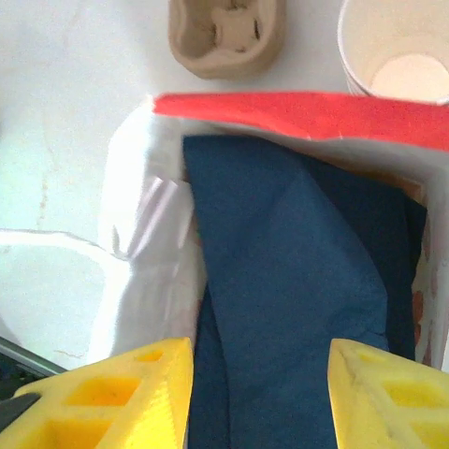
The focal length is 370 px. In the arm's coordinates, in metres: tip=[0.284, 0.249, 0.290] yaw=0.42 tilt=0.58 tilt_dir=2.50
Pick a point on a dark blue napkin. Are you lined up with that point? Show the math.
Dark blue napkin: at (297, 284)
Where the gripper would land: (319, 297)
Gap right in the image ≈ -0.011 m
Gap up in the image ≈ 0.006 m
Image right, in the arm's axes = (cos(yaw), sin(yaw)) = (cos(0.42), sin(0.42)) = (0.913, 0.408)
Image up, in the arm's axes = (-sin(yaw), cos(yaw)) = (-0.408, 0.913)
Move = gap right × image right + gap up × image up = -0.011 × (0.913, 0.408) + 0.006 × (-0.408, 0.913) = (-0.012, 0.001) m
New position = tip + move = (0.284, 0.249) + (-0.012, 0.001) = (0.272, 0.250) m
Length of the move = √((-0.012)² + 0.001²) = 0.012 m
Lined up (within 0.02 m)? 0.012 < 0.02, so yes
